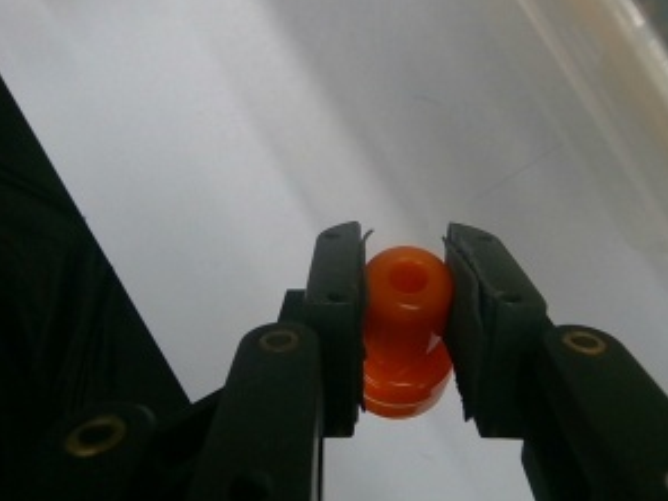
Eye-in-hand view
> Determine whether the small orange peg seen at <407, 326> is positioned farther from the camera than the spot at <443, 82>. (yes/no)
no
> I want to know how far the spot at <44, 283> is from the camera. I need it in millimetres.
That's 378 mm.
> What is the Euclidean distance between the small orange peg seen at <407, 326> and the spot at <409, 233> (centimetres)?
Around 20.3 cm.
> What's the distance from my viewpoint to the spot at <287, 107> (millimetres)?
Its depth is about 303 mm.
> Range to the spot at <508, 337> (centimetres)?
7.4 cm, roughly.
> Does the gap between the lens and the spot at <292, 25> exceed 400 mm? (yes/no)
no
